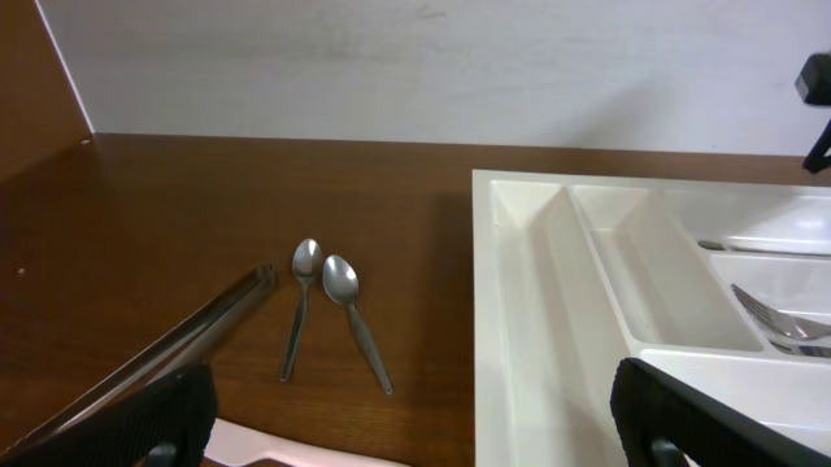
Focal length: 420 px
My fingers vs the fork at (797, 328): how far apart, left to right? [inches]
right 11.6 in

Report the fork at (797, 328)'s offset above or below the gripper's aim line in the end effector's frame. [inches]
down 5.3 in

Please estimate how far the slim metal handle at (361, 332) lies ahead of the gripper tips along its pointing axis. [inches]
roughly 7.3 in

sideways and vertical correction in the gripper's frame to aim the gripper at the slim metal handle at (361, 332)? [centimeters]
left 4.2 cm, down 13.7 cm

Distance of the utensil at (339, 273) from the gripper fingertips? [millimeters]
roughly 260 mm

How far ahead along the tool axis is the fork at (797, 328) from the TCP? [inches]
roughly 7.4 in

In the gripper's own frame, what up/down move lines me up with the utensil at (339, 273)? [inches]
down 4.3 in

